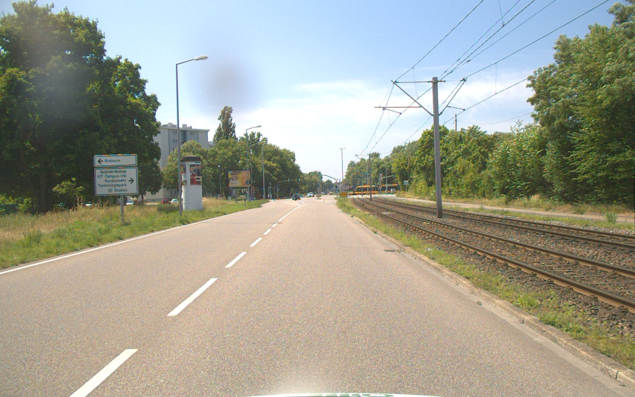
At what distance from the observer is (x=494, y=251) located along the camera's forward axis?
13.6 metres

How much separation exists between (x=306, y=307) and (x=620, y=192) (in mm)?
28477

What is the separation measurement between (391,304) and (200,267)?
4995 mm

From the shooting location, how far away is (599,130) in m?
30.0

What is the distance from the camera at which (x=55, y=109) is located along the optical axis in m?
39.9

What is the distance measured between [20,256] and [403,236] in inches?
434

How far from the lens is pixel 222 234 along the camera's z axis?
19476 mm

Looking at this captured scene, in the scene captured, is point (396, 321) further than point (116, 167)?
No

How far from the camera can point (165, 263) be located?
11.6 metres

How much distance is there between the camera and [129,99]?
133 feet

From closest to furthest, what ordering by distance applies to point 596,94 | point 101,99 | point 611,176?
point 596,94 → point 611,176 → point 101,99

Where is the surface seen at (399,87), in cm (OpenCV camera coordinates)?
(419, -563, 2929)

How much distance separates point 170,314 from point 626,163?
92.9 feet

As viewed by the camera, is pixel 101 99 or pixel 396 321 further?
pixel 101 99

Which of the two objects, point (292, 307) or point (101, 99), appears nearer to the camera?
point (292, 307)

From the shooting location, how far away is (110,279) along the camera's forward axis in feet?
31.0

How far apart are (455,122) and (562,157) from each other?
132ft

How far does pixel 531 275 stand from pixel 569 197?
30922 millimetres

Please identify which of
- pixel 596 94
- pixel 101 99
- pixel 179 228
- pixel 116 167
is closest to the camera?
pixel 179 228

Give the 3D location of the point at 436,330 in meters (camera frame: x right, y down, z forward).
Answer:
(1.30, 1.47, 6.13)

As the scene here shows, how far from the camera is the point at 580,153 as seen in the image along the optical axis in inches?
1276

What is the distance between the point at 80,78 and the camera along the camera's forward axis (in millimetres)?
39069

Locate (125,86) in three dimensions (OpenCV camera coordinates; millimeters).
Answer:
(-16199, -8523, 43808)
